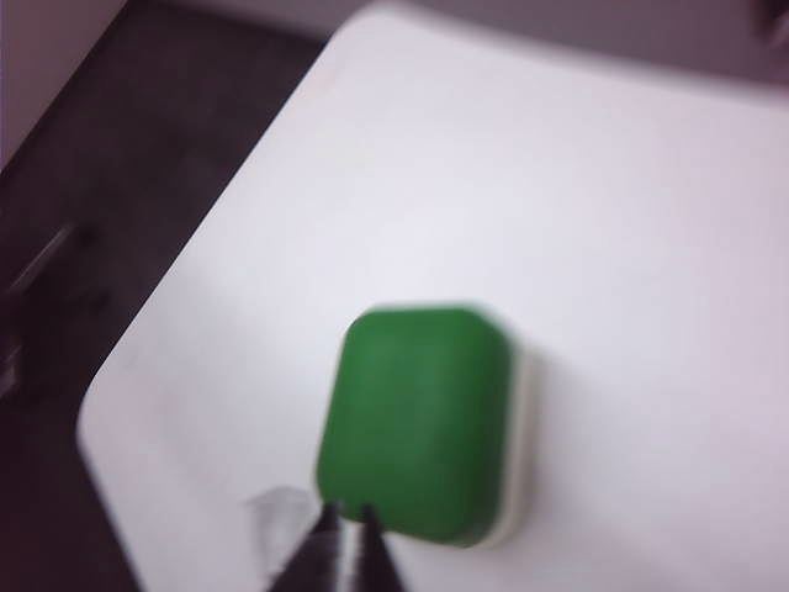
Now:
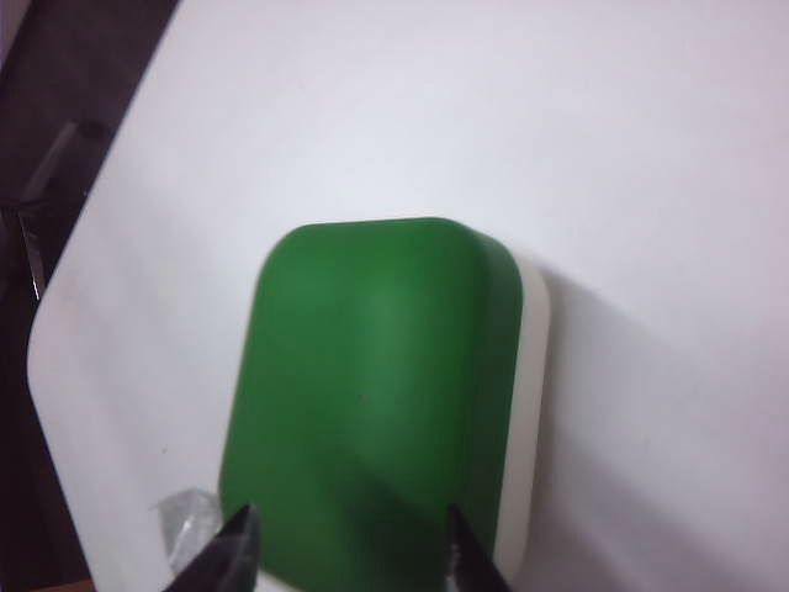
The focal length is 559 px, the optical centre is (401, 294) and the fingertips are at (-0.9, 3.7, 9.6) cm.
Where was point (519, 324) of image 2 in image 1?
[517, 376]
